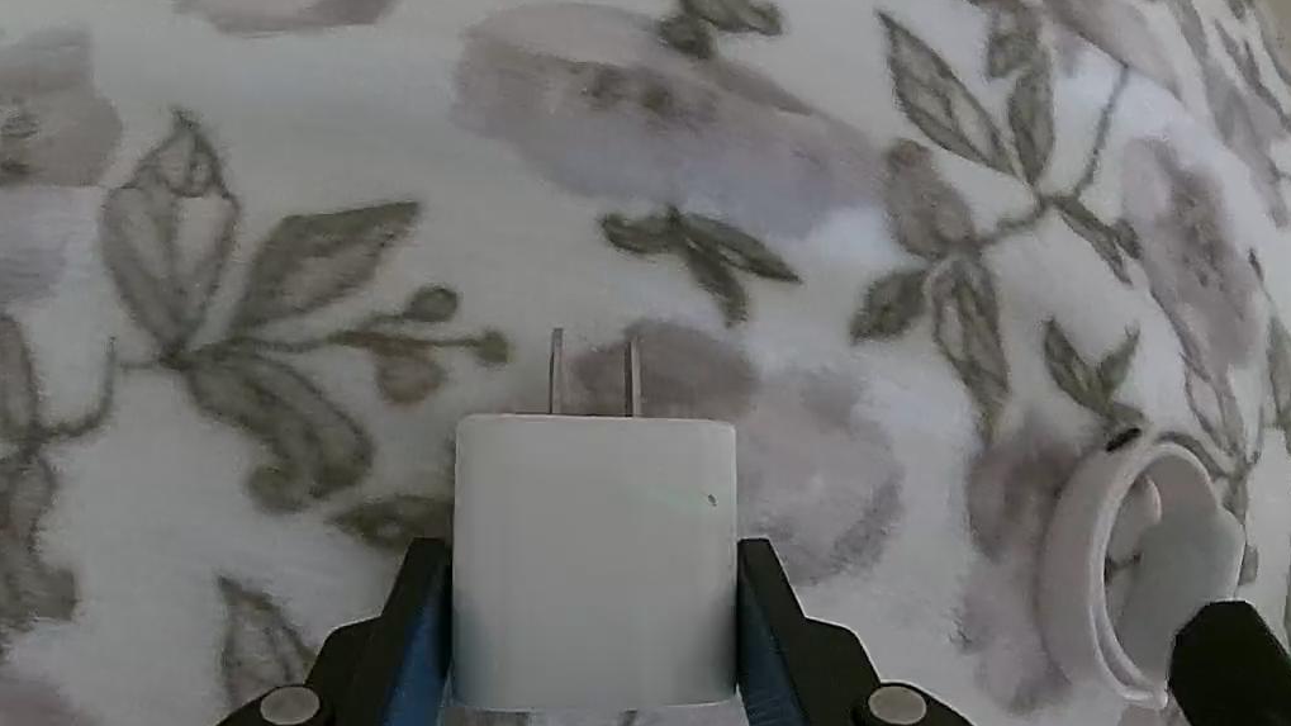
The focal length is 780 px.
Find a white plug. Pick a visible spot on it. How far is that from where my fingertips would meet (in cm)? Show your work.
Where the fingertips would meet: at (581, 564), depth: about 13.1 cm
White plug: at (589, 528), depth: about 10.7 cm
Forward = object depth - fingertip depth = 10.7 - 13.1 = -2.4 cm
Right of the fingertips: about 0.1 cm
Down from the fingertips: about -1.1 cm
Straight-line distance = sqrt(forward^2 + right^2 + down^2) = sqrt((-2.4)^2 + 0.1^2 + (-1.1)^2) = 2.6 cm
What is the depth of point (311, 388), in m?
0.13
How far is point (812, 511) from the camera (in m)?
0.14
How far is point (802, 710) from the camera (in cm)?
7.9
